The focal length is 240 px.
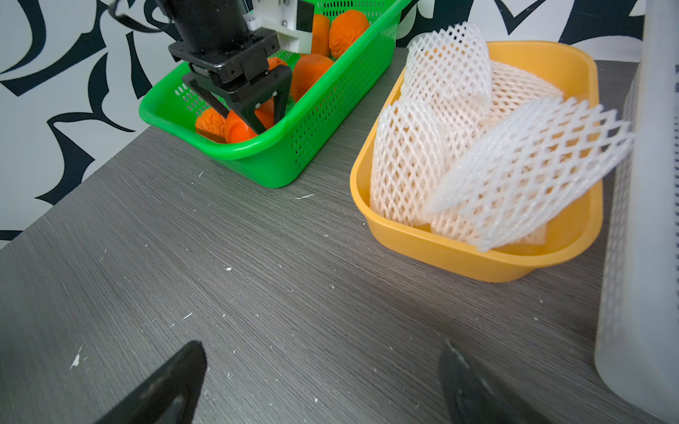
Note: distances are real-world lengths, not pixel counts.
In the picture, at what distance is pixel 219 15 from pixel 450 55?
206mm

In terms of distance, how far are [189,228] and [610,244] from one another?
412 mm

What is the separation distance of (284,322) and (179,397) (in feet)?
0.499

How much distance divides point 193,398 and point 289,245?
18.5 centimetres

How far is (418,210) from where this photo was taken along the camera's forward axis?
19.1cm

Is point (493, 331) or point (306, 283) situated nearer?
point (493, 331)

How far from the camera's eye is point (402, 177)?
19.2 cm

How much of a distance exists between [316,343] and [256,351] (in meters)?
0.056

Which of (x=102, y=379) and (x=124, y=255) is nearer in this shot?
(x=102, y=379)

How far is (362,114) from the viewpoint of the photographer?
362 mm

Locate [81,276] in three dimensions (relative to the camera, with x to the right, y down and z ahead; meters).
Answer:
(-0.347, 0.080, 0.304)

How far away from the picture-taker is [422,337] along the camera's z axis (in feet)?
0.640

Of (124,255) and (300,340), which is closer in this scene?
(300,340)

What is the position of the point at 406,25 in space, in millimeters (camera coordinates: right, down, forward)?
(120, -317, 452)

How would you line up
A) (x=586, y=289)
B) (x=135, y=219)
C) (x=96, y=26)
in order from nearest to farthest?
(x=586, y=289)
(x=135, y=219)
(x=96, y=26)

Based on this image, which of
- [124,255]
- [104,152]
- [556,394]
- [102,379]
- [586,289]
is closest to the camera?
[556,394]

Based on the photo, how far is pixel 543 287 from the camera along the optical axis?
19.9 centimetres

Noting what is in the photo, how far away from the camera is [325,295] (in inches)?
8.98

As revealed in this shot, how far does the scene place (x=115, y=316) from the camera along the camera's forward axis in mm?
260

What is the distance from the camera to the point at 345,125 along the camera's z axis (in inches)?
13.98

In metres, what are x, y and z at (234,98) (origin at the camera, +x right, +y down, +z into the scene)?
(-0.090, -0.091, 0.204)

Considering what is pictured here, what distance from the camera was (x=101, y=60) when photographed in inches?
17.55

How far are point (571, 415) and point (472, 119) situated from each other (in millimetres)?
202
